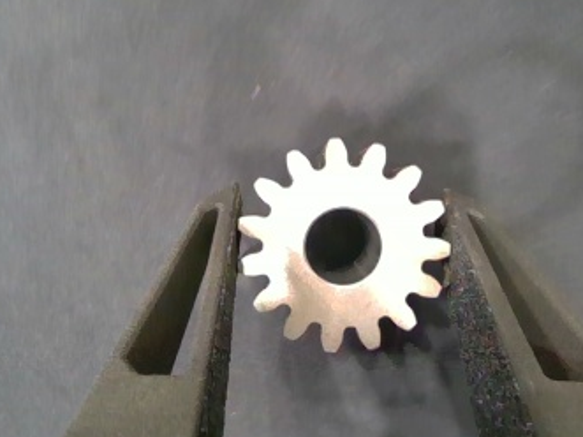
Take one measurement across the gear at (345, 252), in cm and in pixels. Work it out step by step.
True size ≈ 4.0 cm
Endpoints: (336, 139), (352, 326)
Size in the image = √((352 - 336)² + (326 - 139)²) = 188 px
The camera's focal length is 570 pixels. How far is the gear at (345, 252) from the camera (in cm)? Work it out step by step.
Distance from the camera = focal length × true size / size in the image = 570 × 4.0 / 188 = 12.1 cm
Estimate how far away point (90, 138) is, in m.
0.148
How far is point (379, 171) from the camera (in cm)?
12.4
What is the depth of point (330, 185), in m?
0.123
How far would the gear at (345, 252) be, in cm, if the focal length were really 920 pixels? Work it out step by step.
Distance from the camera = focal length × true size / size in the image = 920 × 4.0 / 188 = 19.6 cm
